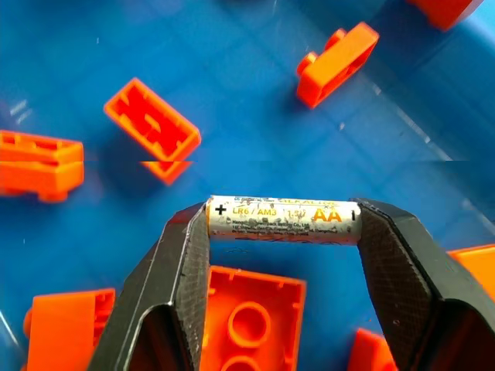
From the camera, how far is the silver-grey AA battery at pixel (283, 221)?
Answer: ~94 mm
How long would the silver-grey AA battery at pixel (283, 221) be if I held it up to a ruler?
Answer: ~47 mm
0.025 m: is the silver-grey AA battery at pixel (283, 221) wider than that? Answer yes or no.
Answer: no
